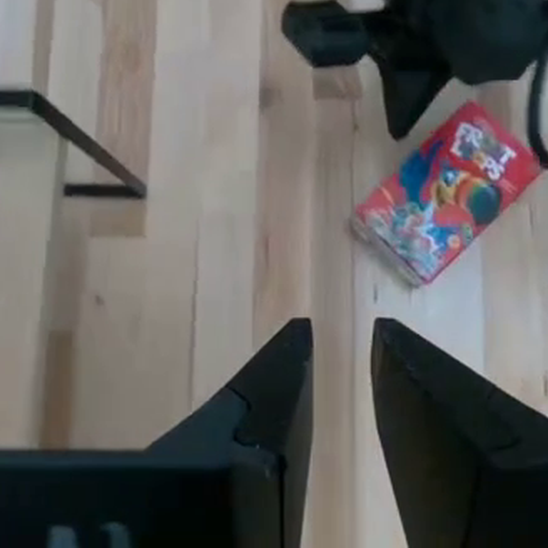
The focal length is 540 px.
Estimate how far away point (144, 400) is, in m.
0.408
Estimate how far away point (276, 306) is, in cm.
41.7
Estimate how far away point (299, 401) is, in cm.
7.1
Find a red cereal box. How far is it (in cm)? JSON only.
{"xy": [465, 174], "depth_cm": 39.1}
